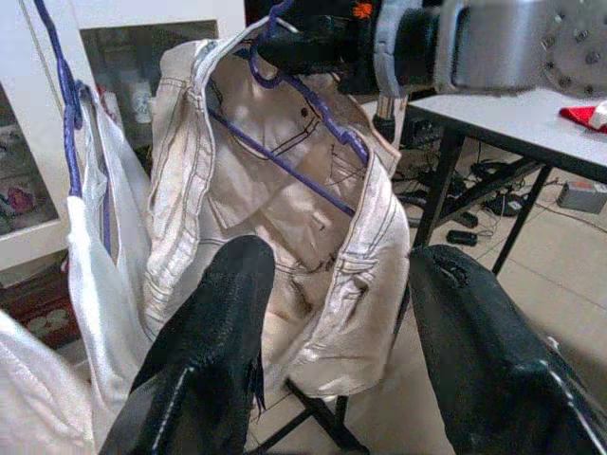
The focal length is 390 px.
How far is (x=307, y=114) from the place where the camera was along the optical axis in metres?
0.31

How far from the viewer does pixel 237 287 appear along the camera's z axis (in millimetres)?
74

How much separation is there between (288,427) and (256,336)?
0.90 m

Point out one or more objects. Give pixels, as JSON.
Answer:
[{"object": "purple hanger", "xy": [331, 122]}]

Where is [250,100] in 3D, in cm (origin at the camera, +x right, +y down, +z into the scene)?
(-4.8, -10.7, 32.9)

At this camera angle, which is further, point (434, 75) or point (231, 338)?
point (434, 75)

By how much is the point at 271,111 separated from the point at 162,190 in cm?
11.1

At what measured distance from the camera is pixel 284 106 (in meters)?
0.32

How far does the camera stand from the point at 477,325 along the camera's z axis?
66mm

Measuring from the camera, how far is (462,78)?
212 mm

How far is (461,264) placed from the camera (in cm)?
8.3

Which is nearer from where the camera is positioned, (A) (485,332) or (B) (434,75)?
(A) (485,332)

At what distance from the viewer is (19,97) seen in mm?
581

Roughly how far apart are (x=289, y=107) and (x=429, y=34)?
134 mm

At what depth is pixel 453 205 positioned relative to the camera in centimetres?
79.0

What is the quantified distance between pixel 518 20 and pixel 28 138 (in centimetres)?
70.0

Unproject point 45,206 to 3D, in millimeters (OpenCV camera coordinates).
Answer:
(-486, -38, 717)
